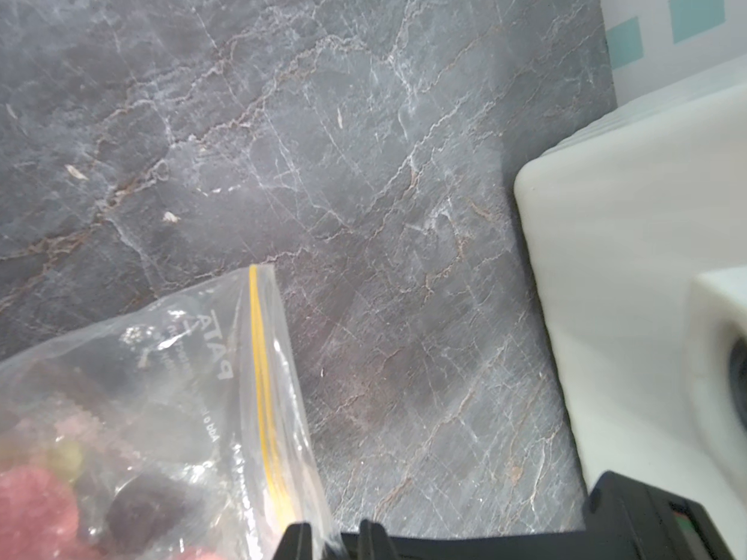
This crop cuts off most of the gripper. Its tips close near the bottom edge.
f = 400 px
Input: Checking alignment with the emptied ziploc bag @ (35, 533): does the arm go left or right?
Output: left
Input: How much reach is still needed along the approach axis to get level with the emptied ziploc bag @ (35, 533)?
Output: about 0.2in
